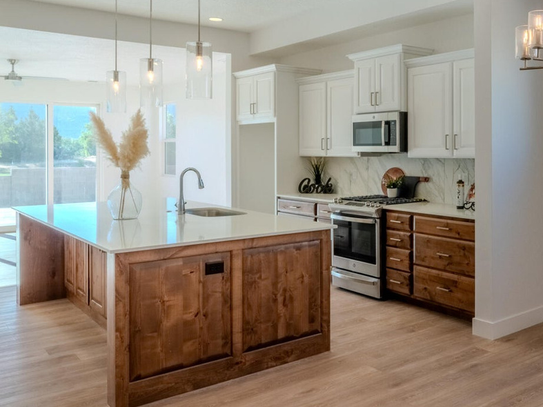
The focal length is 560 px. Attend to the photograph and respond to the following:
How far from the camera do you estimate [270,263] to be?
383cm

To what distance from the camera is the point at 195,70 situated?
13.8 ft

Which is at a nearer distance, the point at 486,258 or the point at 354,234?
the point at 486,258

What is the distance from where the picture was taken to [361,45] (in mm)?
6381

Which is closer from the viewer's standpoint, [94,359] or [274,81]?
[94,359]

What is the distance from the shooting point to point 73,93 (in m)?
11.6

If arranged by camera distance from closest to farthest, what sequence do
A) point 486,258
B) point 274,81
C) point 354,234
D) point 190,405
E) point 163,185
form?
point 190,405
point 486,258
point 354,234
point 274,81
point 163,185

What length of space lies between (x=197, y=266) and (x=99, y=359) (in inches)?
46.2

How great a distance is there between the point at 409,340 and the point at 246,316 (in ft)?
4.17

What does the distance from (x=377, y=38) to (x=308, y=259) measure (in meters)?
3.24

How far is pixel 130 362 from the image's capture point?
134 inches

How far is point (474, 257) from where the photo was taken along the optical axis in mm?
4315

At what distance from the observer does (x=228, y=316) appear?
3705 mm

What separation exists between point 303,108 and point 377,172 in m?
1.28

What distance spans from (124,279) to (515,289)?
278 cm

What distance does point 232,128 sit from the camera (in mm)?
7408

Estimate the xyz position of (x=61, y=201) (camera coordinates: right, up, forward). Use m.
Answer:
(-3.74, 0.12, 11.69)

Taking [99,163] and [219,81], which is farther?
[99,163]

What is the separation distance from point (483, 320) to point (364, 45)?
11.7ft

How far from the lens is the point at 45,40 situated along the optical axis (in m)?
7.07

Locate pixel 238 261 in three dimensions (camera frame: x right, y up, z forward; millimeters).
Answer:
(-161, -343, 3708)

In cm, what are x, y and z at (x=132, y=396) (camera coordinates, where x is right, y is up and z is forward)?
(-70, -104, 343)

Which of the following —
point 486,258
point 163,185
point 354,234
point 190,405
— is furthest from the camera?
point 163,185
